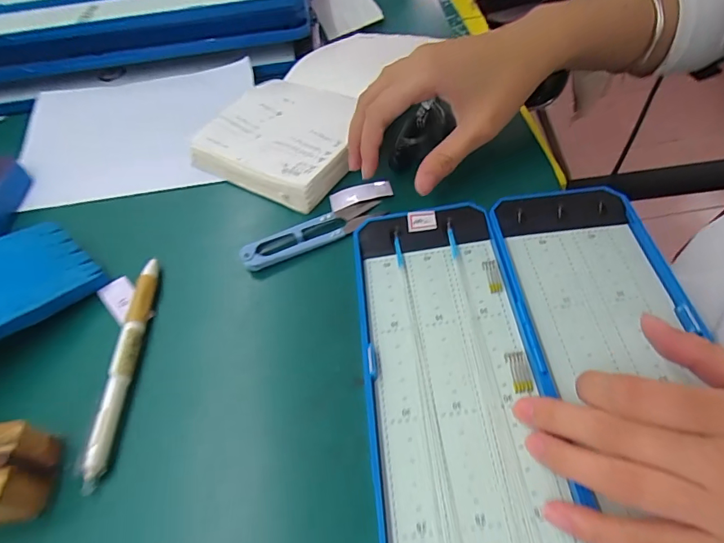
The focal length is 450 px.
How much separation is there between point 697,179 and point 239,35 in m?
0.51

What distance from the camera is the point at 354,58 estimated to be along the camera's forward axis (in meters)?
0.45

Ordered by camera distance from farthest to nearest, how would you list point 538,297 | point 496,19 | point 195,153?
point 496,19, point 195,153, point 538,297

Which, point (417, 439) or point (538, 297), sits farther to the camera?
point (538, 297)

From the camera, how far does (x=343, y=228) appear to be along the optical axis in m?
0.32

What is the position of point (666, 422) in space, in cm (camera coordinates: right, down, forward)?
(11.3, 5.6, 16.3)

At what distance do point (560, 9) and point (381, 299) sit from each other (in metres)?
0.23

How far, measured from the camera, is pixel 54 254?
0.998ft

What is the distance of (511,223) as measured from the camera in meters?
0.28

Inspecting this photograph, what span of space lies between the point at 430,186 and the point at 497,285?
8.2 cm

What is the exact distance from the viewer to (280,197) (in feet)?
1.12

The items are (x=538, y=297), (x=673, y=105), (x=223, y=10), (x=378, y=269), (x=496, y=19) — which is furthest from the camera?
(x=496, y=19)

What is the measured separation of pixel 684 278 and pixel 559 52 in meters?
0.19

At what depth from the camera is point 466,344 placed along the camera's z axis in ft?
0.80

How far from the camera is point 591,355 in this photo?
0.23 meters

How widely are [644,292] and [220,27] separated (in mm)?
457

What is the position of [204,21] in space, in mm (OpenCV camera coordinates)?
(-157, -251, 458)

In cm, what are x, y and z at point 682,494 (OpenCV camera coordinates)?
(11.4, 7.9, 15.6)

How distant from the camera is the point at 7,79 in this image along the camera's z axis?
482 millimetres

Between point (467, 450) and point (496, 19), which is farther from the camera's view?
point (496, 19)

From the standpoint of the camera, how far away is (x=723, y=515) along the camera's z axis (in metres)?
0.15

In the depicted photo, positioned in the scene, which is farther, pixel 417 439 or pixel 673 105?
pixel 673 105

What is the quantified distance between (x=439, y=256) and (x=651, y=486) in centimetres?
16.1
